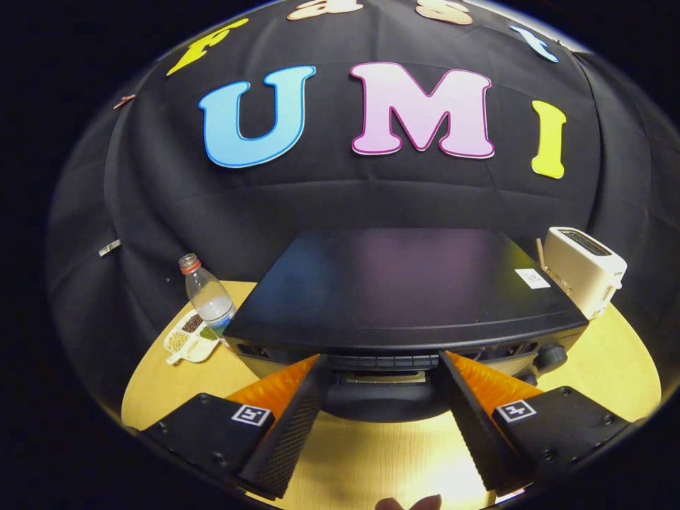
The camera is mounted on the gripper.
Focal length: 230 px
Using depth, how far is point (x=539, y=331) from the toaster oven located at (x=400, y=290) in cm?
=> I get 12.7 cm.
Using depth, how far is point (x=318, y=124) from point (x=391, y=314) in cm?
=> I get 49.9 cm.
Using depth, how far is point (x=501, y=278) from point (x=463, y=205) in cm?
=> I get 39.6 cm.
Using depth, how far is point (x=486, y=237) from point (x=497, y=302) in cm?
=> I get 15.4 cm.
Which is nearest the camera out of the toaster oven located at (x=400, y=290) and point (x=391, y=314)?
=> I'd say point (x=391, y=314).
